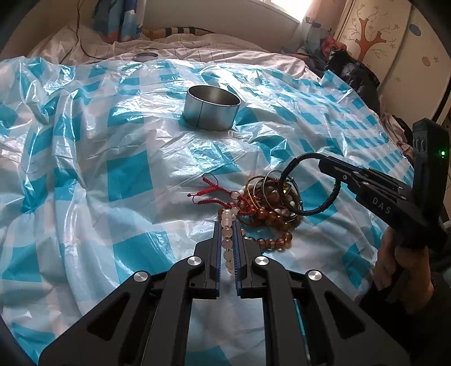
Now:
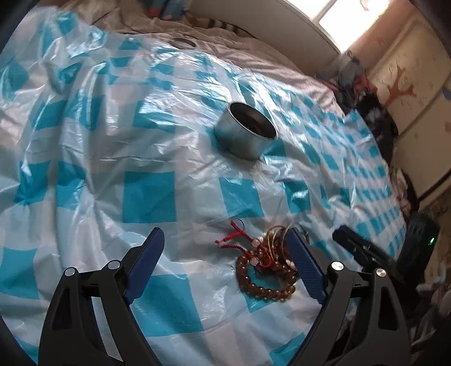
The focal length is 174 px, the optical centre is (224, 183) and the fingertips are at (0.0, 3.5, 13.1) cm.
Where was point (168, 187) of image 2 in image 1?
[142, 163]
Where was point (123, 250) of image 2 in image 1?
[109, 222]
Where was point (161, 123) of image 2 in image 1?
[131, 118]
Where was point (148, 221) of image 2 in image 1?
[129, 195]
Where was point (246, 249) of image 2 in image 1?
[225, 202]
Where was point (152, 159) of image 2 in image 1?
[127, 145]
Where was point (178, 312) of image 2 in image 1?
[157, 265]
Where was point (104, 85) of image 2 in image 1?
[81, 105]
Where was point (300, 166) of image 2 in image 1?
[274, 125]
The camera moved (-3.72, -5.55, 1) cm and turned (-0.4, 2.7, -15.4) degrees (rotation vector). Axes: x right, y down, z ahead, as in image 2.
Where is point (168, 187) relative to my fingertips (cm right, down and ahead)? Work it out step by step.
Same point in image 1: (142, 163)
Lens distortion: too large to triangulate
Estimated depth ≈ 17.7 cm
Right of the camera ≈ -5.9 cm
Down from the camera ≈ 0.4 cm
Offset = (right, down, depth) - fingertips = (-5.9, 0.4, 17.7) - (0.0, 3.5, 13.1) = (-5.9, -3.1, 4.6) cm
Between the fingers? no
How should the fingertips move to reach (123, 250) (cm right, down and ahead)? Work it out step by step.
Same point in image 1: (109, 222)
Lens distortion: too large to triangulate
Estimated depth ≈ 12.9 cm
Right of the camera ≈ -9.1 cm
Down from the camera ≈ 6.1 cm
Offset = (right, down, depth) - fingertips = (-9.1, 6.1, 12.9) - (0.0, 3.5, 13.1) = (-9.1, 2.6, -0.2) cm
Between the fingers? no
